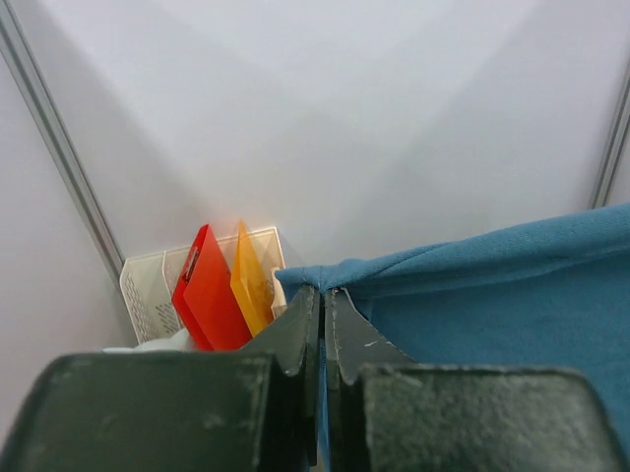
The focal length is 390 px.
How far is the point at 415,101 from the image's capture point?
798mm

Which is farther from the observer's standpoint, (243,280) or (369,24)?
(369,24)

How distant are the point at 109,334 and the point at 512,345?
2.508 feet

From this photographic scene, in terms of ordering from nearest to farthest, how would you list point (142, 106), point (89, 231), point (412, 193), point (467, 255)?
1. point (467, 255)
2. point (142, 106)
3. point (89, 231)
4. point (412, 193)

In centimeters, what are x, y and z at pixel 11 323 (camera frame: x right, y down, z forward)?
(-39.6, 11.1, 48.7)

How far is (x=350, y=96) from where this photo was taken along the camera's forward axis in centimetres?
76.4

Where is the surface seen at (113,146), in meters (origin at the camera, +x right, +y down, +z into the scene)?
(-0.384, -0.169, 0.710)

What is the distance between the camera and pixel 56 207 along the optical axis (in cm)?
64.7

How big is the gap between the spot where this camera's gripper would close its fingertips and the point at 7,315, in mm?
528

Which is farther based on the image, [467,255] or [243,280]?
[243,280]

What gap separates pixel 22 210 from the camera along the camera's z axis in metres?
0.554

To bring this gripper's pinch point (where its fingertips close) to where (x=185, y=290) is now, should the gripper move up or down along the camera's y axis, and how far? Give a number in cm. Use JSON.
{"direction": "down", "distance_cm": 6.9}

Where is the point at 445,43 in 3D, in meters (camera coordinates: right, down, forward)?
(0.248, -0.382, 0.754)

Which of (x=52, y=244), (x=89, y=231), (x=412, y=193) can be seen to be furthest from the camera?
(x=412, y=193)

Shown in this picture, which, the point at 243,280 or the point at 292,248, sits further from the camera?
the point at 292,248

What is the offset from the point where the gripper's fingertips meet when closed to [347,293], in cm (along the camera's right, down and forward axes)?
(0.8, 0.0, -1.9)

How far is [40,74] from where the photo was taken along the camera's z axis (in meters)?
0.634

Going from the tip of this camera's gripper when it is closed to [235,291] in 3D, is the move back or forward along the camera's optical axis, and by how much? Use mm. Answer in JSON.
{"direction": "forward", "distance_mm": 476}

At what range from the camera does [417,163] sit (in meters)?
0.869

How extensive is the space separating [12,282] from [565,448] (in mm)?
641

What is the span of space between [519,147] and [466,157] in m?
0.139

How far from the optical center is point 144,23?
63.0 centimetres

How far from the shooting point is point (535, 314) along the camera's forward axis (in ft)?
0.534

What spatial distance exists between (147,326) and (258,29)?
640 mm

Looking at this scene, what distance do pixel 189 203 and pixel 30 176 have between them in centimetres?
27.3

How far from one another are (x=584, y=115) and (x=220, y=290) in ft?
3.056

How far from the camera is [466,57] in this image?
30.59 inches
